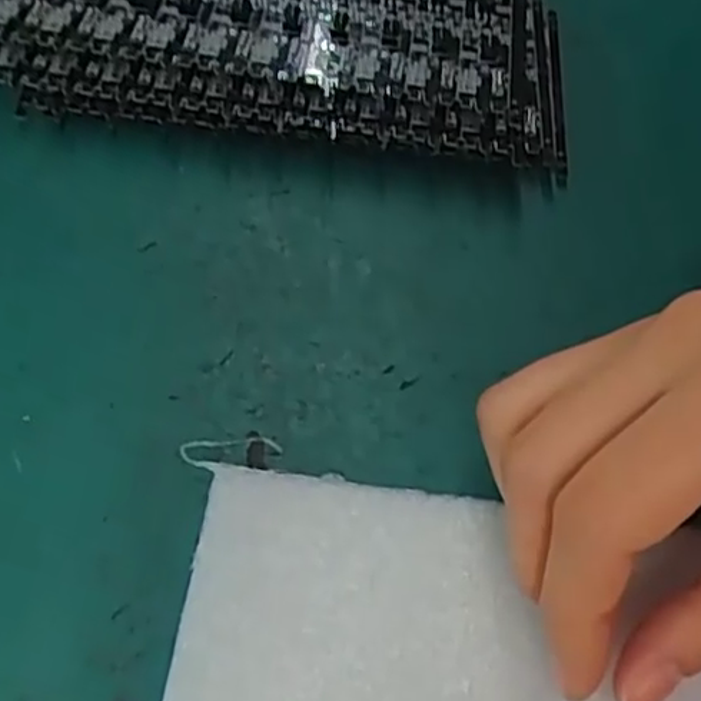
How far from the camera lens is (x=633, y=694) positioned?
6.73 inches

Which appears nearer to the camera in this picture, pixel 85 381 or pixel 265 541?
pixel 265 541

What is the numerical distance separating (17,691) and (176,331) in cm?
9.3

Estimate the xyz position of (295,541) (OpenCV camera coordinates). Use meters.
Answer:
(-0.012, 0.043, 0.196)

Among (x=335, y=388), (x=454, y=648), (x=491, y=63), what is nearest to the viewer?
(x=454, y=648)

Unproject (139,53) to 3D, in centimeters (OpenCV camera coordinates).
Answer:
(-6.3, -8.9, 25.6)

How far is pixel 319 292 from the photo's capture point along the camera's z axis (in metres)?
0.244

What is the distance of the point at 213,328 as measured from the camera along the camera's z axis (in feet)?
0.770

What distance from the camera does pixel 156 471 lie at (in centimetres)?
21.3

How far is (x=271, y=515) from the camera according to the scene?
19.9 centimetres

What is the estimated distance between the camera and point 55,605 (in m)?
0.197

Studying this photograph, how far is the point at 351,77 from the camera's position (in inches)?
10.05

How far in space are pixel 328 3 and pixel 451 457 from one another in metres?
0.152

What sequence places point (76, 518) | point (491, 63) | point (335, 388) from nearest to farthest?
point (76, 518) → point (335, 388) → point (491, 63)

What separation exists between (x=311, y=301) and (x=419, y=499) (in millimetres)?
68

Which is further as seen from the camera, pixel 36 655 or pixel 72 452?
pixel 72 452

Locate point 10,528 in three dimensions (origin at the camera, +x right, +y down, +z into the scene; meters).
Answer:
(-0.078, 0.041, 0.205)

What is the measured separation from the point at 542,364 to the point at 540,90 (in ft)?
0.417

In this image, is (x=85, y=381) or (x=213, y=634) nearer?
(x=213, y=634)

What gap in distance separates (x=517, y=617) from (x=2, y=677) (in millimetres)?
111

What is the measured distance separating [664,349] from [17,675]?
0.498 feet

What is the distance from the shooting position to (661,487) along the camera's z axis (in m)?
0.153

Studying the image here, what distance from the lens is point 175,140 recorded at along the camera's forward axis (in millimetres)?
266
